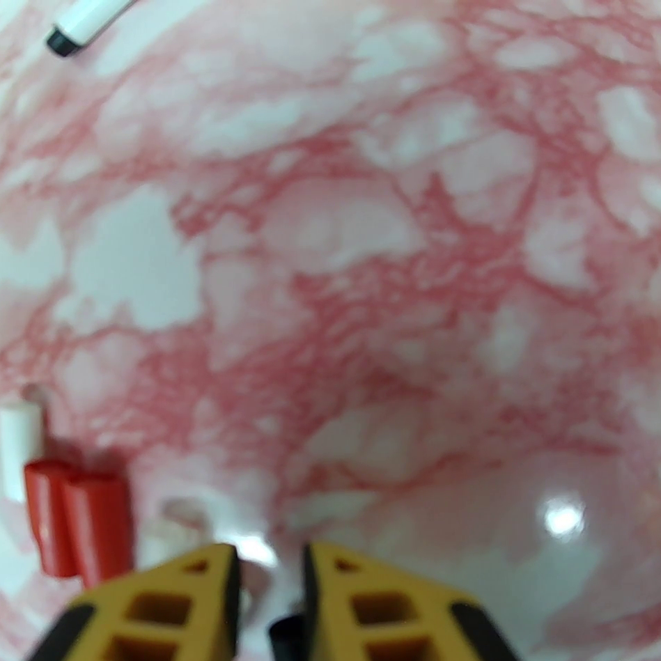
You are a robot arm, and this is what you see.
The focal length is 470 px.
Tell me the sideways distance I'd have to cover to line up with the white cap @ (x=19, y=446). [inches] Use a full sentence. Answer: With respect to the gripper tips, the lateral displacement of the white cap @ (x=19, y=446) is 3.2 in left.
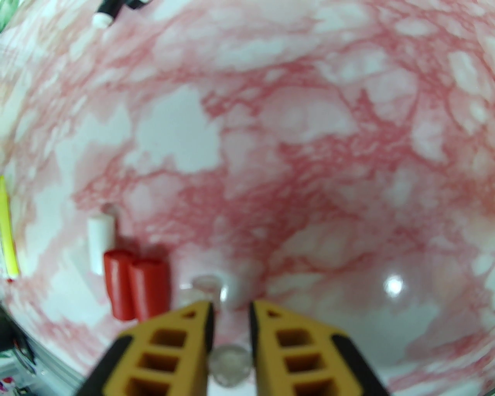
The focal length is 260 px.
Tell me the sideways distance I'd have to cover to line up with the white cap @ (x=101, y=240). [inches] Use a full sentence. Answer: With respect to the gripper tips, the lateral displacement of the white cap @ (x=101, y=240) is 2.8 in left.
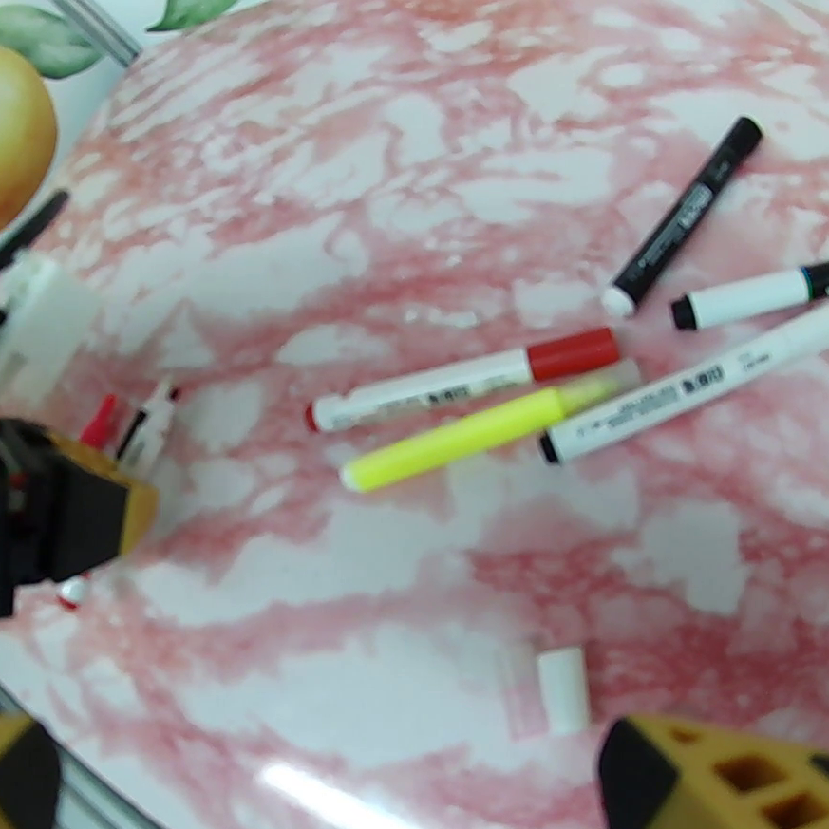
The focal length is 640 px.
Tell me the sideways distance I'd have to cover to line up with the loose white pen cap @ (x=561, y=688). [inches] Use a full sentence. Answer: With respect to the gripper tips, the lateral displacement of the loose white pen cap @ (x=561, y=688) is 3.1 in right.
